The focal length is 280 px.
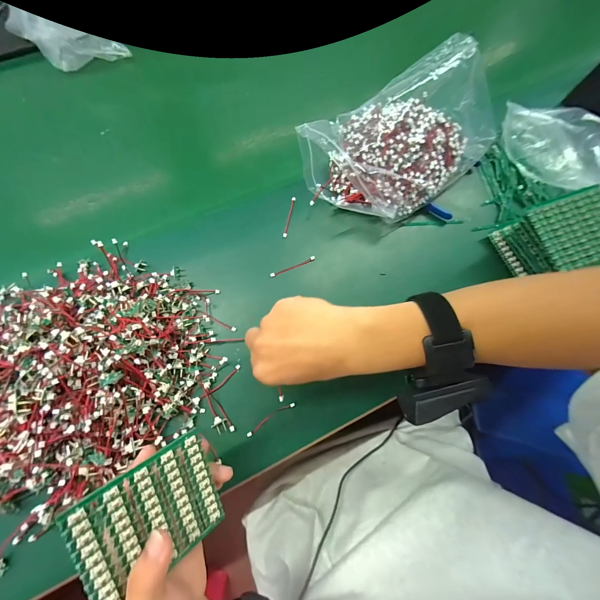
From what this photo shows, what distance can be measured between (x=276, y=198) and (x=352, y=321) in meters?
0.226

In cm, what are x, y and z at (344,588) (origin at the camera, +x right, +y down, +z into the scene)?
(4.6, 29.7, 29.2)

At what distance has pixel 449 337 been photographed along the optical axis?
0.204 m

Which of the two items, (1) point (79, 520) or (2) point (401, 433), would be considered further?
(2) point (401, 433)

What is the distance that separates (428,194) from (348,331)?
9.39 inches

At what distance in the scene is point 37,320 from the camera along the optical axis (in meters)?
0.271

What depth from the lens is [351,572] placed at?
0.993 feet

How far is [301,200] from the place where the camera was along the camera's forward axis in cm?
37.0

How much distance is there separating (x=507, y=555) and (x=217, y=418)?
0.276m

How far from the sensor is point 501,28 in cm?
111.8

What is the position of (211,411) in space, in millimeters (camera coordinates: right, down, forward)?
(-94, 118, 299)

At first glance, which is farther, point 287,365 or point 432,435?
point 432,435

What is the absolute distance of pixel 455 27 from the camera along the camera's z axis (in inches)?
50.31

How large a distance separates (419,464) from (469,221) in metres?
0.339

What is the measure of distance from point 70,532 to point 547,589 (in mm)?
317

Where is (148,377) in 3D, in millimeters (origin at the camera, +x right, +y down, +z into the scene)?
(-147, 75, 275)

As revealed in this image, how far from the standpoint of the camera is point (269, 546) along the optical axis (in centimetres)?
39.8

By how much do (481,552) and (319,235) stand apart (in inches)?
13.90

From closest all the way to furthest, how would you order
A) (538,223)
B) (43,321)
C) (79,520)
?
(79,520)
(43,321)
(538,223)

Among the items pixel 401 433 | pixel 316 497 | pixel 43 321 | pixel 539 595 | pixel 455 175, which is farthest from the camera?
pixel 401 433

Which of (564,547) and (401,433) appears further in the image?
(401,433)

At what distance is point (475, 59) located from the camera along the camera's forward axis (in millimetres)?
323

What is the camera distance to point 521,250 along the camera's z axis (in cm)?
33.8
